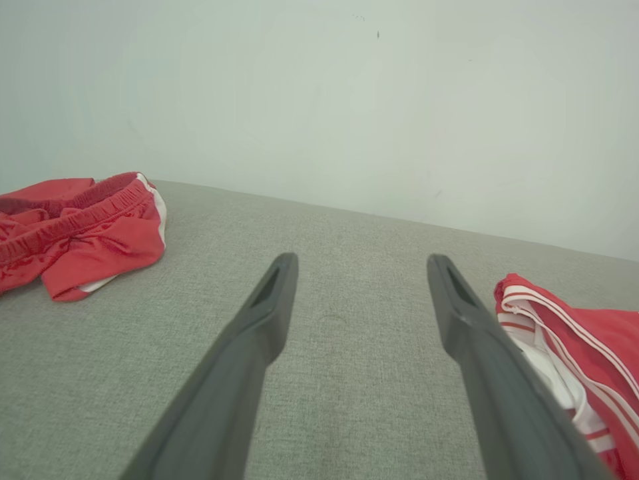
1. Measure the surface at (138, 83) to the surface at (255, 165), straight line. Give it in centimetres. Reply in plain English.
Measured point to point, the surface at (138, 83) and the surface at (255, 165) are 23.3 cm apart.
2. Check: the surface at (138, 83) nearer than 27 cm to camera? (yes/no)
no
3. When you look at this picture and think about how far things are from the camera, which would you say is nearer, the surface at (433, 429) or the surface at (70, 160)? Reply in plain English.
From the camera's viewpoint, the closer of the surface at (433, 429) and the surface at (70, 160) is the surface at (433, 429).
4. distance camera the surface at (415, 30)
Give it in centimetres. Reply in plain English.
In this image, the depth of the surface at (415, 30) is roughly 51.9 cm.
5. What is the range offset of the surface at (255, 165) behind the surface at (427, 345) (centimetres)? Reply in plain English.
Relative to the camera, the surface at (255, 165) is deeper than the surface at (427, 345) by 38.8 cm.
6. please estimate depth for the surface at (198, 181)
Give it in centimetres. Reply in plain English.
Looking through the camera, the surface at (198, 181) is about 65.5 cm away.
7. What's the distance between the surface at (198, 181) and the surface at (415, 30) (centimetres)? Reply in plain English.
The real-world distance between the surface at (198, 181) and the surface at (415, 30) is approximately 47.5 cm.
